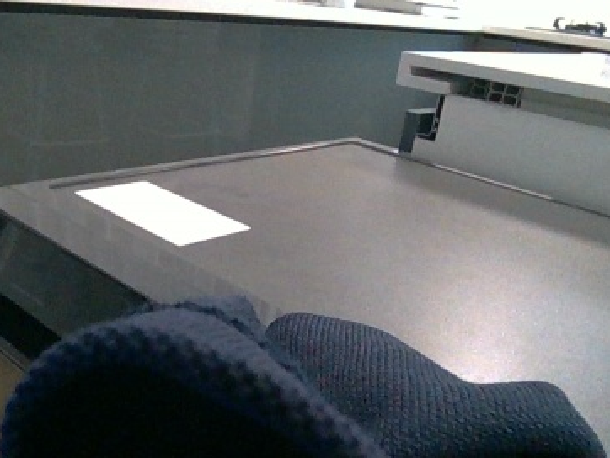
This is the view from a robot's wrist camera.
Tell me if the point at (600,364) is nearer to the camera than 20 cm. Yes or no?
No
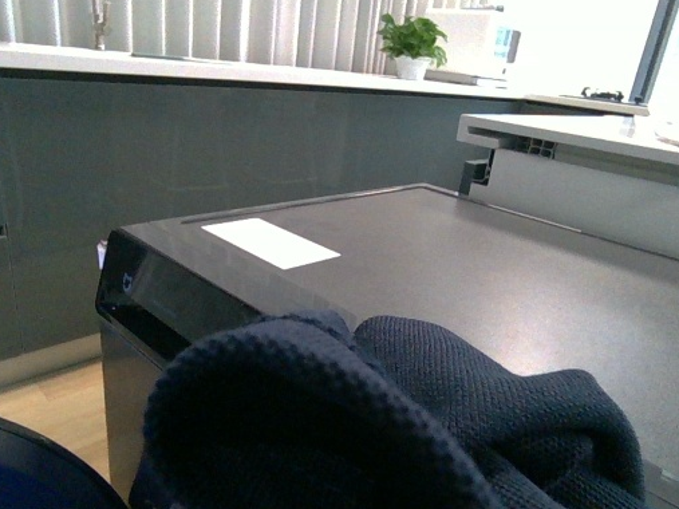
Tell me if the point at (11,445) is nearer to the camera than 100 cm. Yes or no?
Yes
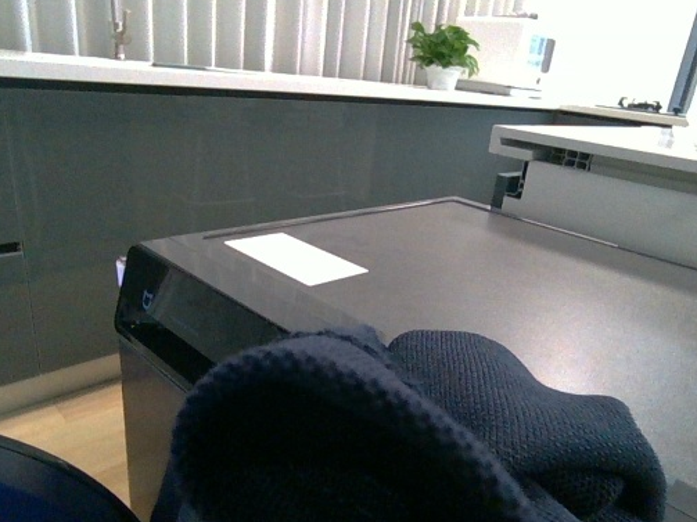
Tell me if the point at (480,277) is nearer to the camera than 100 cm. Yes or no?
Yes
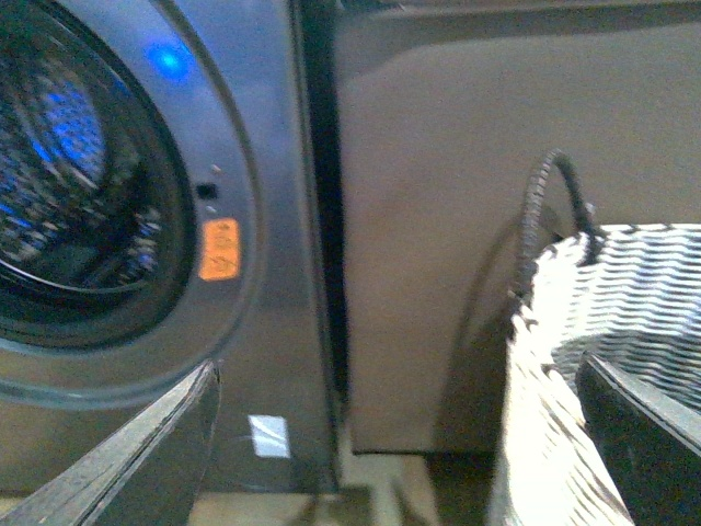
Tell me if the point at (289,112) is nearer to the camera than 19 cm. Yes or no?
No
